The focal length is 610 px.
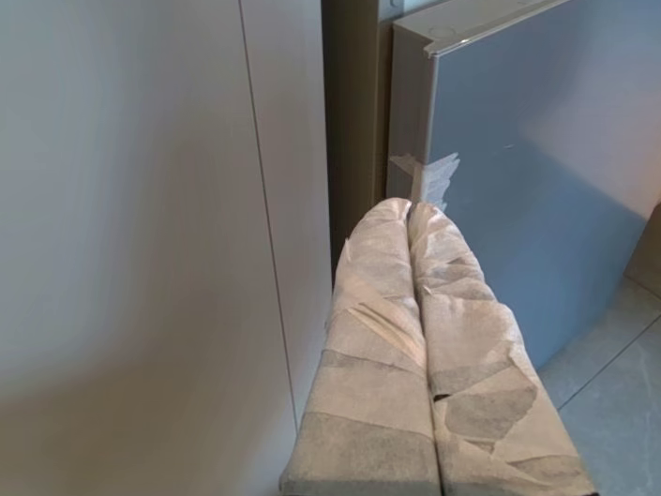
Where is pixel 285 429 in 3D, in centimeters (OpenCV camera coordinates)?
(-5.9, 23.5, 80.1)

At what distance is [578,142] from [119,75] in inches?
19.80

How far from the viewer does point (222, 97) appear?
447mm

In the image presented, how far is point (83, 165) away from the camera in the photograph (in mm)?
403

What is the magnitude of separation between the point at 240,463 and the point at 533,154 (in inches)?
19.95

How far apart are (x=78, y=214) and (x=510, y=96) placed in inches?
14.22

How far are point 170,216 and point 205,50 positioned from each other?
0.129 metres

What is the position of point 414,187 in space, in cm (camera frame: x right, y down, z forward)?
(7.2, -5.3, 53.0)

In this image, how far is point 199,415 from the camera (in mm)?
651

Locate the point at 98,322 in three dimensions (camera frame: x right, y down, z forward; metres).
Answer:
(-0.180, 0.057, 0.484)

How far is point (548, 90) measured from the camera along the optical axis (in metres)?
0.573

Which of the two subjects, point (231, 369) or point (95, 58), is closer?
point (95, 58)

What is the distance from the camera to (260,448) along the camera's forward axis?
78.6 cm

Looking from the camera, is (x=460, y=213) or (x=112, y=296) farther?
(x=460, y=213)

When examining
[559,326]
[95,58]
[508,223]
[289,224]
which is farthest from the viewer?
[559,326]

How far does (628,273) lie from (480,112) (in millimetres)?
1013

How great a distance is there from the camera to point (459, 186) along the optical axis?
0.564 metres

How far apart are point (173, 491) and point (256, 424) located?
0.383ft

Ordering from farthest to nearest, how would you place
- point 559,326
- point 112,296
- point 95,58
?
point 559,326
point 112,296
point 95,58

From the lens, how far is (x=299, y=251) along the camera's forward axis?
2.004ft

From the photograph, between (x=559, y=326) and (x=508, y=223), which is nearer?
(x=508, y=223)

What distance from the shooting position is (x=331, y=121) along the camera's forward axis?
1.867 feet

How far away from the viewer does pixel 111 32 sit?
1.201 feet
